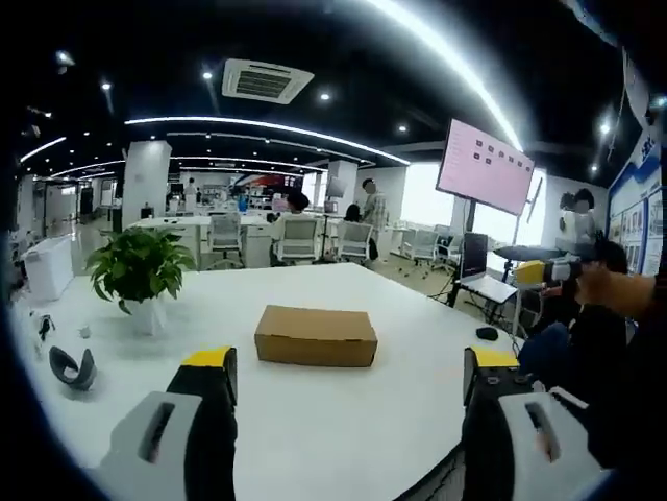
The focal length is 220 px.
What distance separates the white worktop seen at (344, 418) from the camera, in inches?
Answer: 13.8 in.
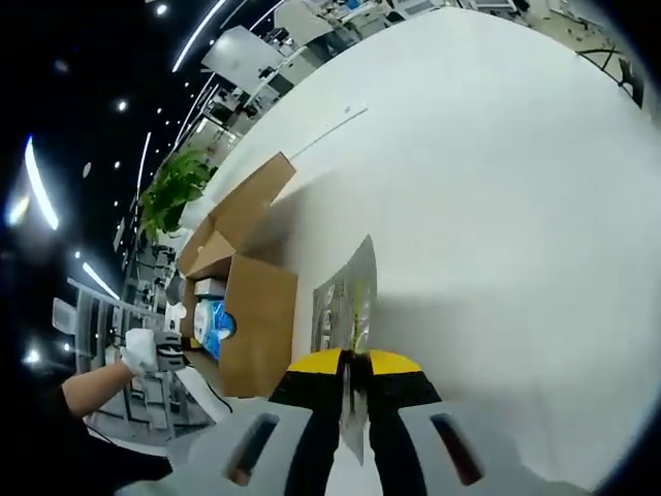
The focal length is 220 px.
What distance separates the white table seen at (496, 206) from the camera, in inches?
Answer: 5.8 in.
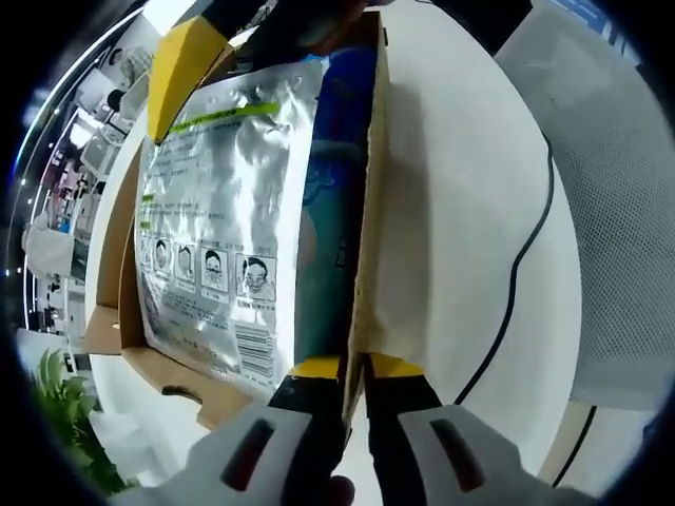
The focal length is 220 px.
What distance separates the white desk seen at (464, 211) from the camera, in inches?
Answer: 5.5 in.
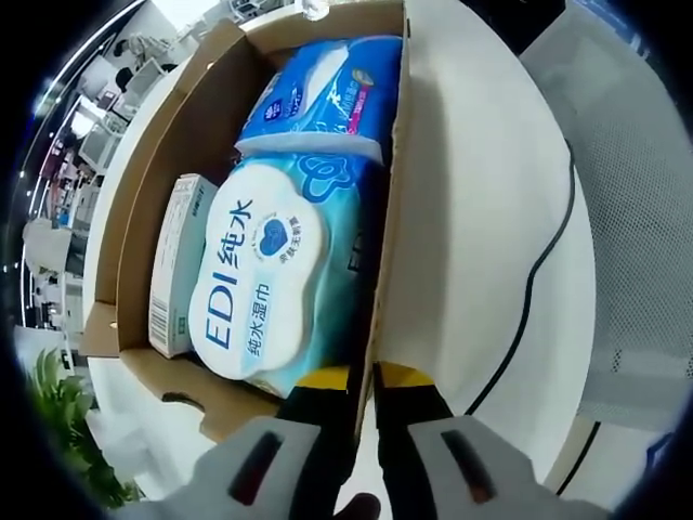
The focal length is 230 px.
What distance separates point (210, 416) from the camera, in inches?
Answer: 2.6 in.
